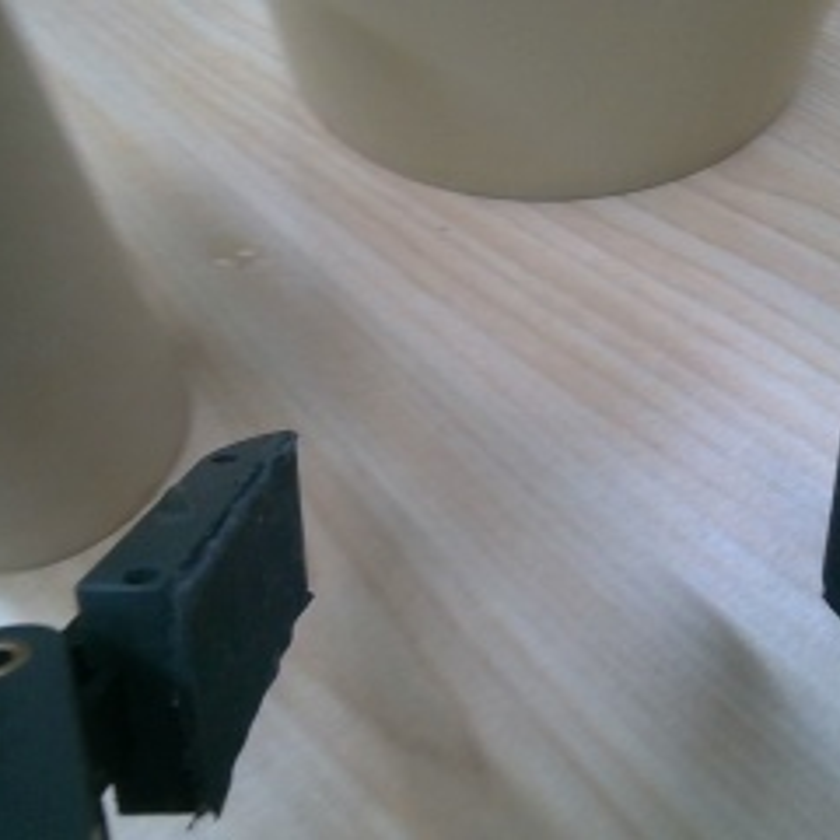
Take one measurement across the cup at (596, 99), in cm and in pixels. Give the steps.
Actual size ≈ 10.8 cm
Edges: (306, 99), (785, 99)
Size in pixels = 785 - 306 = 479 px
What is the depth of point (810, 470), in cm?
13.3
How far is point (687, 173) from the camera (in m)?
0.167
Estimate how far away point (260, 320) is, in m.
0.152
